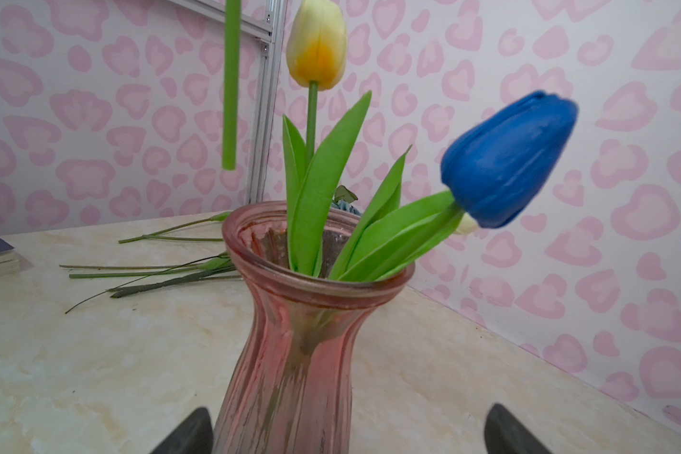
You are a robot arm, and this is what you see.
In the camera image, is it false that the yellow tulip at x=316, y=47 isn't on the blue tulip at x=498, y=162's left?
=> Yes
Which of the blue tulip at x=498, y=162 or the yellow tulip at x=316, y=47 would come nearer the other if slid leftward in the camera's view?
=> The blue tulip
